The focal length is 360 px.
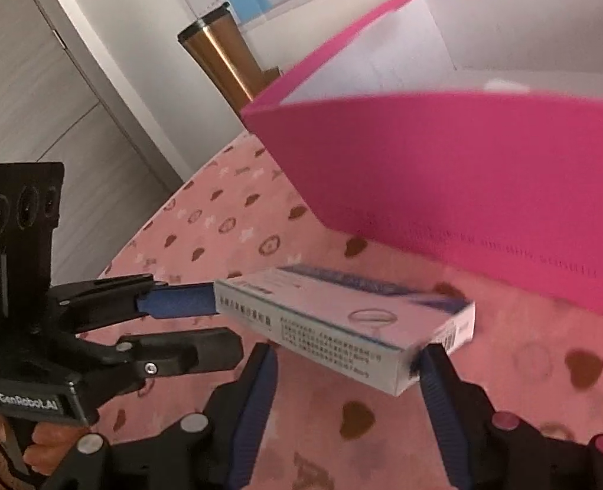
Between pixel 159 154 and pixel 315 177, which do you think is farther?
pixel 159 154

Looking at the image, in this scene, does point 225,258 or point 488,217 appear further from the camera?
point 225,258

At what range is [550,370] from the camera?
11.9 cm

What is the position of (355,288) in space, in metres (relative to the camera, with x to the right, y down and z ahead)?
(0.025, 0.020, 0.166)

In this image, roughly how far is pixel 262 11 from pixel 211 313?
0.516 metres

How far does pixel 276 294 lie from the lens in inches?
6.38

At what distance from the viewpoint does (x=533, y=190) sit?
0.106 m

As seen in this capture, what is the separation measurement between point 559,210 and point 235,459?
12.5 centimetres

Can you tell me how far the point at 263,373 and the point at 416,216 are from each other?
0.368 ft

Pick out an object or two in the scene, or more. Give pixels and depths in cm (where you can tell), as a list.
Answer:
- bronze tumbler [225, 56]: 44.5 cm
- grey door [6, 86]
- open magenta box [567, 198]: 9.6 cm
- white-and-blue medicine box [349, 316]: 13.4 cm

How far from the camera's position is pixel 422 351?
0.107 metres

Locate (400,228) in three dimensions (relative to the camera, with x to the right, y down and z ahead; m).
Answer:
(0.054, -0.009, 0.194)

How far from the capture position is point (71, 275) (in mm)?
1229

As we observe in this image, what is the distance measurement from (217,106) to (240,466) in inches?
38.35

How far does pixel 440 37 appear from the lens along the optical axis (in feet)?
1.013

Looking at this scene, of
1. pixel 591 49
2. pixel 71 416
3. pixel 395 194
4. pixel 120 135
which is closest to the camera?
pixel 71 416

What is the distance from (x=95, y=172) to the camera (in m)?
1.225

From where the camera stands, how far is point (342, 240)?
9.82 inches
